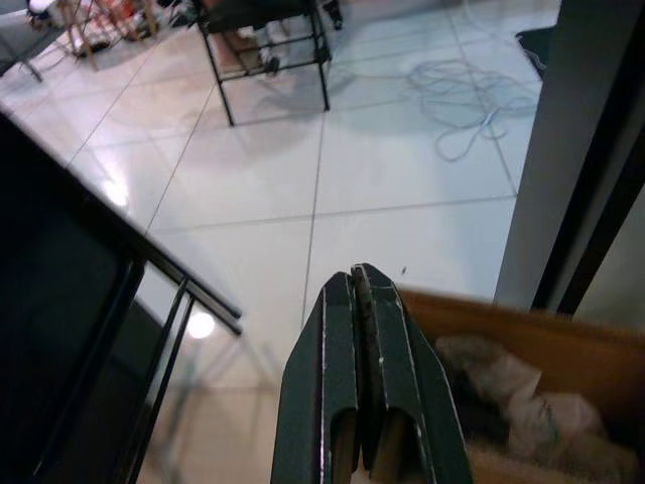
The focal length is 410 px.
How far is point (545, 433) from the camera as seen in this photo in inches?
22.38

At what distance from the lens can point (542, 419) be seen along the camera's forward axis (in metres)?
0.571

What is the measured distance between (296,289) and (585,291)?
64.6 cm

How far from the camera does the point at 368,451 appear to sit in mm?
70

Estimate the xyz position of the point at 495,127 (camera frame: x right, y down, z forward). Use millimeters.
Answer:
(526, -356, 1273)

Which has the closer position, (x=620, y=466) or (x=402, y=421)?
(x=402, y=421)

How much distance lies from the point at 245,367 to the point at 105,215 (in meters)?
0.442

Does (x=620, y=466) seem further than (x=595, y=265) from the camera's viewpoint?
Yes

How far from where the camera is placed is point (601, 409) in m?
0.603

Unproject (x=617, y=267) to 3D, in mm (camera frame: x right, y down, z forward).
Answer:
(318, 28, 447)

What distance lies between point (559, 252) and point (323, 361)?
1.674 ft

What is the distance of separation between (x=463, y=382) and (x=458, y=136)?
0.897 metres

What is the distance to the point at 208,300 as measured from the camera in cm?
83.7

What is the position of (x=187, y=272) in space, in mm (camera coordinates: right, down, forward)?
(-261, 58, 777)

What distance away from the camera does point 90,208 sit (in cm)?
62.1

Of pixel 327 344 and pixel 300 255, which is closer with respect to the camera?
pixel 327 344

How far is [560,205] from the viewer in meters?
0.469

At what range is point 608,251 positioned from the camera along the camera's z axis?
0.430 meters

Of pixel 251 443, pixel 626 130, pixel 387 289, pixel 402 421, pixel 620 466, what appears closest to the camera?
pixel 402 421

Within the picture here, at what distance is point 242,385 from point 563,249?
0.672 m

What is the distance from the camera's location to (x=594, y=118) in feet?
1.240

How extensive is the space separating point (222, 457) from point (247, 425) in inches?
2.84

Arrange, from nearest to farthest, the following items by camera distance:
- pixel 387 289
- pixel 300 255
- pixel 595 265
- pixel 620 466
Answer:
pixel 387 289 → pixel 595 265 → pixel 620 466 → pixel 300 255
